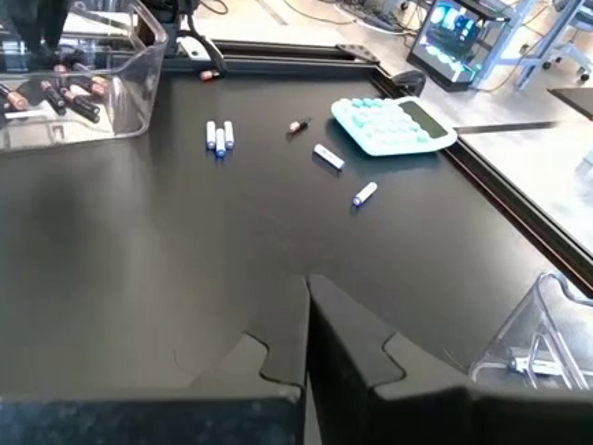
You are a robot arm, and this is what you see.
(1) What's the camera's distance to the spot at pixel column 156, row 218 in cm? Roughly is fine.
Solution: 40
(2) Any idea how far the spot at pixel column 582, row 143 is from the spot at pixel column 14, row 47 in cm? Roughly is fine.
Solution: 355
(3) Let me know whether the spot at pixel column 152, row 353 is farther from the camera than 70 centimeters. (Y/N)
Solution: N.
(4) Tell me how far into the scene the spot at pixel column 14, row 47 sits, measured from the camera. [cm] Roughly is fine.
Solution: 48
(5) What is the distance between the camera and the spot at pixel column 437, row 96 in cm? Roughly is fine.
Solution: 311
